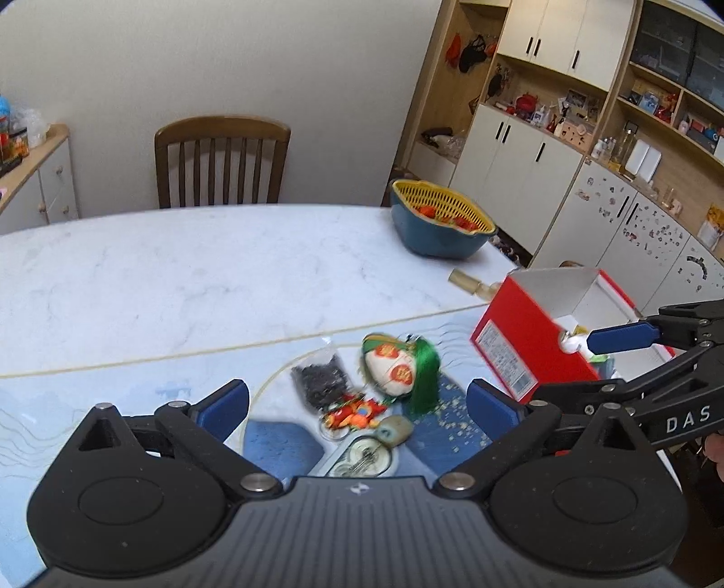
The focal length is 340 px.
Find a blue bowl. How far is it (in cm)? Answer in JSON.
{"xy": [426, 237], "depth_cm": 51.7}
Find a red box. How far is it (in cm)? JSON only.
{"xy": [524, 325], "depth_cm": 34.5}
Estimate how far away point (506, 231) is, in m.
2.303
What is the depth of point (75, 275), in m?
0.337
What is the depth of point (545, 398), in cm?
15.9
